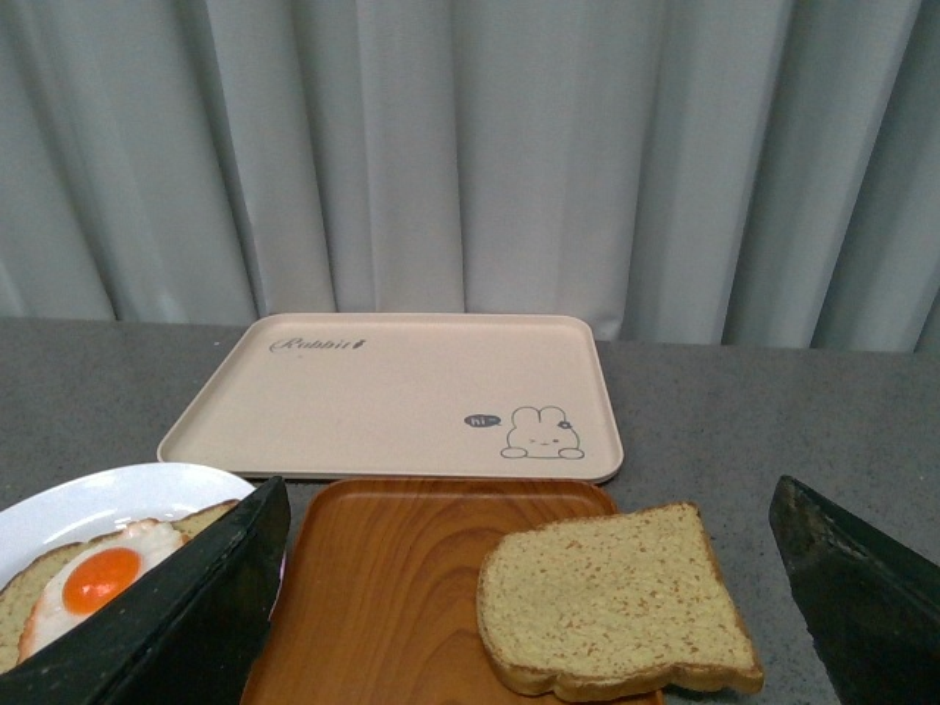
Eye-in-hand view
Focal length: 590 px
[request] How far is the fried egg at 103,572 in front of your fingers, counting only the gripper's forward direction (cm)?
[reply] Approximately 14.2 cm
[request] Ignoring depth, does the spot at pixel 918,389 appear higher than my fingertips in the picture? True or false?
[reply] True
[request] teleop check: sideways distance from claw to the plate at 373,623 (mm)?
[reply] 67 mm to the left
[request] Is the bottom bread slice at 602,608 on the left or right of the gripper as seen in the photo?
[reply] Right
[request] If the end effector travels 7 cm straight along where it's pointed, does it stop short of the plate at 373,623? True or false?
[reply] True
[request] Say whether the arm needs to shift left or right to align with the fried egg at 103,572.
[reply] Left
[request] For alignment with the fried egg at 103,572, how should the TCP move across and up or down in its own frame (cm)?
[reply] 21.2 cm to the left, 19.3 cm down
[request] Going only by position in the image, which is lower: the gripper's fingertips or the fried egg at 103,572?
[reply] The fried egg at 103,572
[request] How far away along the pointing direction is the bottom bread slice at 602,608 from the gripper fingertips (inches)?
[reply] Approximately 5.4 in
